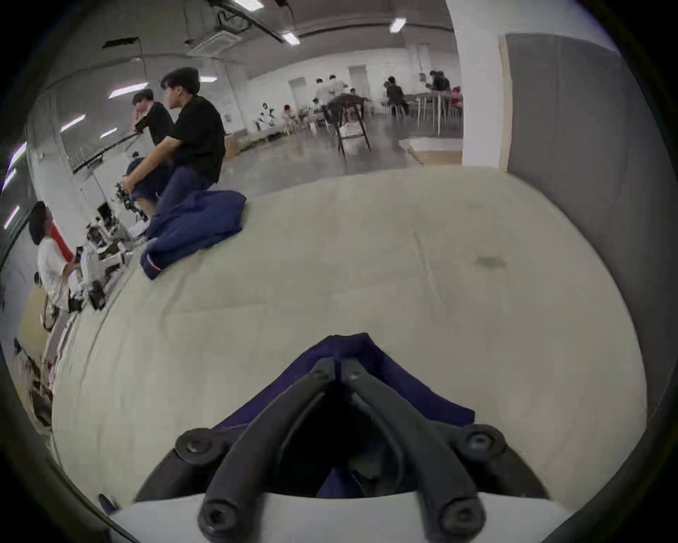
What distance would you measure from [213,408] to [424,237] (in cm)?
30.0

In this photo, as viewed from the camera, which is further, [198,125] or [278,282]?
[198,125]

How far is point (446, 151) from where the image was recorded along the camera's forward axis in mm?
1849

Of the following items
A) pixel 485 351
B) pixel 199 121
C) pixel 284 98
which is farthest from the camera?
pixel 284 98

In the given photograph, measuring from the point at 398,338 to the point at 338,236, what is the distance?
0.16 meters

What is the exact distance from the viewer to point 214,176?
3.005 feet

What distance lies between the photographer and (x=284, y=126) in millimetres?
5708

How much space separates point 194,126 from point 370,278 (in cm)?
119.0

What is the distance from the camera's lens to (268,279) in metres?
0.24

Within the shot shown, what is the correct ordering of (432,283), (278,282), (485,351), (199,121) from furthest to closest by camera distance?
1. (199,121)
2. (278,282)
3. (432,283)
4. (485,351)

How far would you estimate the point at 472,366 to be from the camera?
0.13m

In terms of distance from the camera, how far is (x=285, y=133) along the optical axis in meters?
5.86

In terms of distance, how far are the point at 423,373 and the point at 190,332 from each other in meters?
0.26

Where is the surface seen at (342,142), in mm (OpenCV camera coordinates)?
(40, -1574, 2135)

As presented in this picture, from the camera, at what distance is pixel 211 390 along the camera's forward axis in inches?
5.83

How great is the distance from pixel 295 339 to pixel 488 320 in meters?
0.18

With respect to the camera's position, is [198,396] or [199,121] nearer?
[198,396]

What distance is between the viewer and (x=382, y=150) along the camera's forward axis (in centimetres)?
218.2

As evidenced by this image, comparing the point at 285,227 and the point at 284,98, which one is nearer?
the point at 285,227

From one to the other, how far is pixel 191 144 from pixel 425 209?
3.784 feet

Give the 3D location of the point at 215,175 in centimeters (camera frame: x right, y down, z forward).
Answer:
(-70.1, -54.6, 91.9)

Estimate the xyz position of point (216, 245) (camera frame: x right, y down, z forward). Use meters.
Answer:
(-0.232, -0.050, 0.333)

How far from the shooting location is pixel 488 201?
10.68 inches
